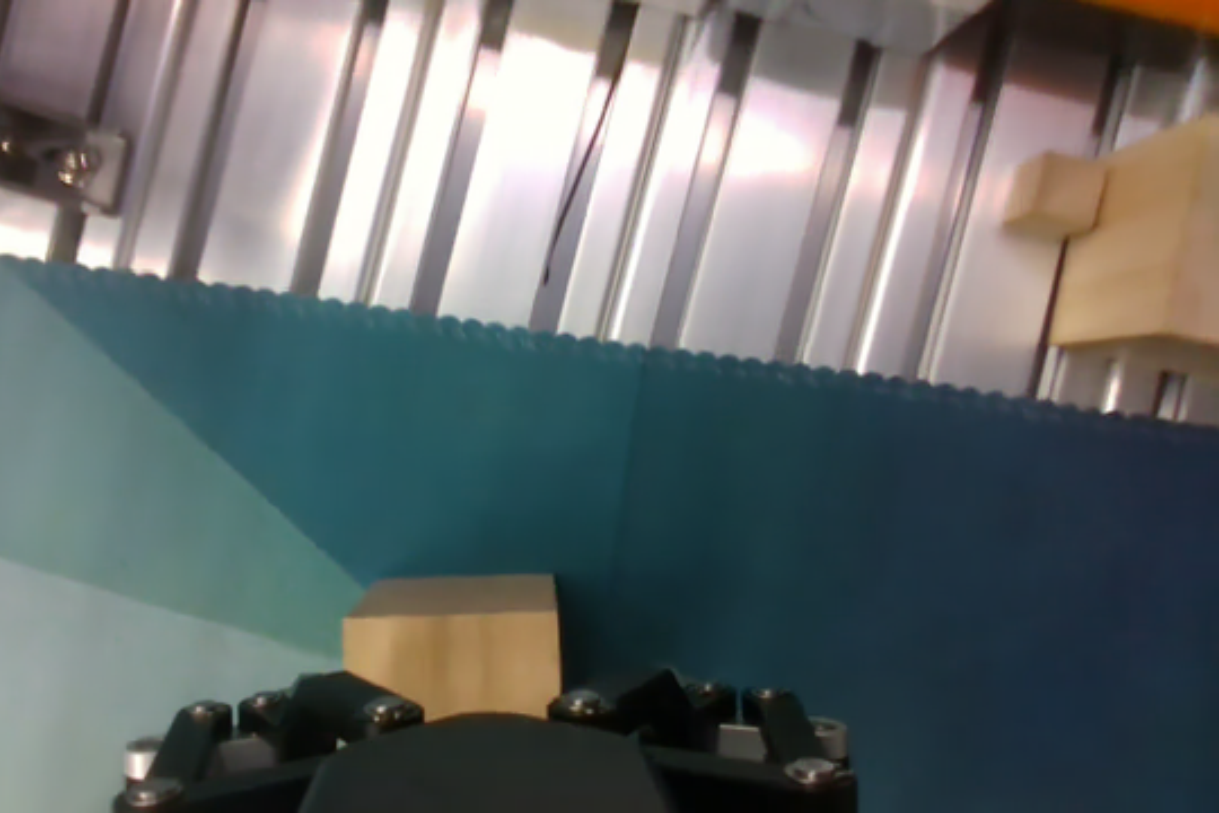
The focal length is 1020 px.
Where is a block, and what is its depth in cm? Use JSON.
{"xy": [448, 640], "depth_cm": 27.4}
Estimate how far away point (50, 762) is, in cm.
33.5
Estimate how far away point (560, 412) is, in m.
0.33
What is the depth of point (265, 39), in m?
0.34
